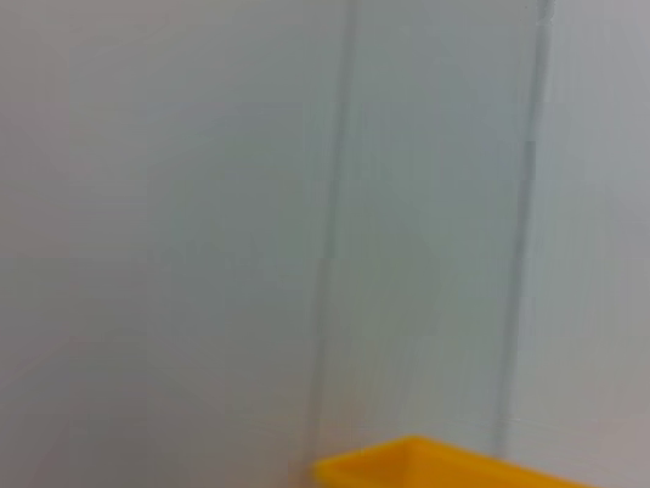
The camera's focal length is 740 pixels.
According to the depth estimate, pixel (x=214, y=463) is 52.0 centimeters from the camera.
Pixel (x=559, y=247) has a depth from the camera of 92.0 centimeters.
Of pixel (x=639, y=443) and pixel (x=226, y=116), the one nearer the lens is pixel (x=226, y=116).
